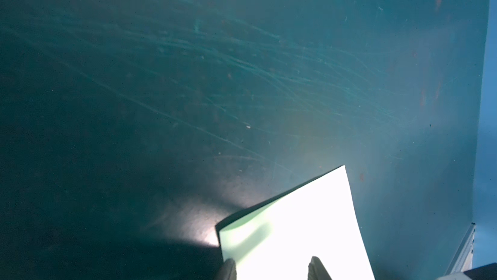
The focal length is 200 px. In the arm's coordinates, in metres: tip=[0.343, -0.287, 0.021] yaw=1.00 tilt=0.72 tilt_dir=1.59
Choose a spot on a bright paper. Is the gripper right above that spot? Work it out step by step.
Bright paper: pixel (298, 233)
Spot straight below the gripper: (256, 248)
Gap right in the picture ≈ 0.030 m
Gap up in the picture ≈ -0.002 m
Picture right, in the arm's axes = (cos(yaw), sin(yaw)) = (cos(1.00), sin(1.00)) = (0.540, 0.841)
Picture up, in the arm's axes = (-sin(yaw), cos(yaw)) = (-0.841, 0.540)
Move = gap right × picture right + gap up × picture up = 0.030 × (0.540, 0.841) + (-0.002) × (-0.841, 0.540) = (0.018, 0.024) m
New position = tip + move = (0.343, -0.287) + (0.018, 0.024) = (0.361, -0.263) m
Length of the move = √(0.018² + 0.024²) = 0.030 m
Lined up (within 0.02 m)? 0.030 ≥ 0.02, so no
